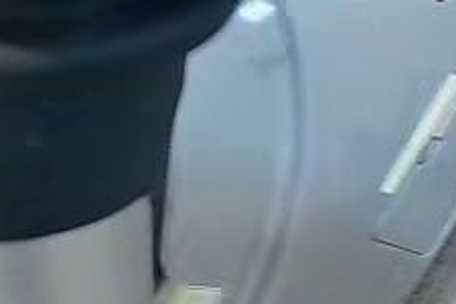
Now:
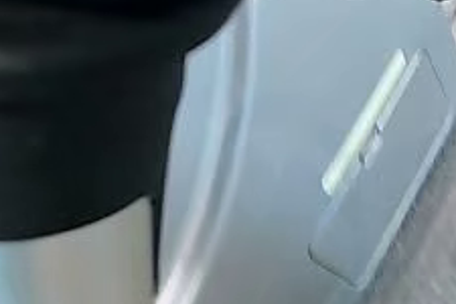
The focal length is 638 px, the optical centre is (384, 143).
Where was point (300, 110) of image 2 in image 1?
[351, 148]
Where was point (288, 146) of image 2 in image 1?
[342, 176]
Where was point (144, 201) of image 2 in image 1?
on the gripper
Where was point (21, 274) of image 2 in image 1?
on the gripper
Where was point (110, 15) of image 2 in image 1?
on the gripper
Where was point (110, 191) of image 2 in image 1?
on the gripper
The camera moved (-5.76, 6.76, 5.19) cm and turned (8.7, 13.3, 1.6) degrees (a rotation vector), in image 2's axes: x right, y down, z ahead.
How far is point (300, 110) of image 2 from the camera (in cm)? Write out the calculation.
Match in image 1: (351, 148)
Lens distortion: small
Without the rotation = (351, 148) rotated by (-8.7, -13.3, -1.6) degrees = (198, 252)
Shift in y = 252 - 110 = 142 px
Pixels from centre = 252 - 143 = 109 px
Depth = (focal length * move down - pixels from centre * move ahead) / shift = (638 * 6.76 - 109 * 5.19) / 142 = (4312.88 - 565.71) / 142 = 3747.17 / 142 = 26.4 cm
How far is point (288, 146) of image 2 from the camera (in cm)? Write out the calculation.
Match in image 1: (342, 176)
Lens distortion: small
Without the rotation = (342, 176) rotated by (-8.7, -13.3, -1.6) degrees = (188, 282)
Shift in y = 282 - 146 = 136 px
Pixels from centre = 282 - 143 = 139 px
Depth = (focal length * move down - pixels from centre * move ahead) / shift = (638 * 6.76 - 139 * 5.19) / 136 = (4312.88 - 721.41) / 136 = 3591.47 / 136 = 26.4 cm
